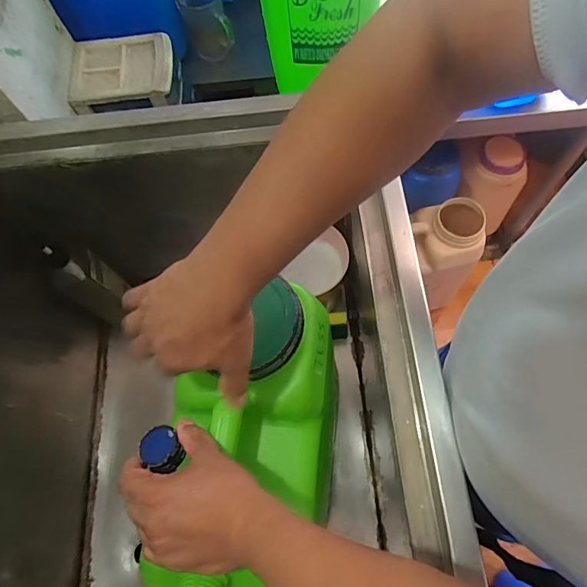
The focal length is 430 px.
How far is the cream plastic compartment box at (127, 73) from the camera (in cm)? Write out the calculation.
Endpoints: (70, 78), (174, 68)
Real span ≈ 18.3 cm
Apparent span = √((174 − 70)² + (78 − 68)²) = 104 px
Distance = focal length × real span / apparent span = 430 × 18.3 / 104 = 75.7 cm
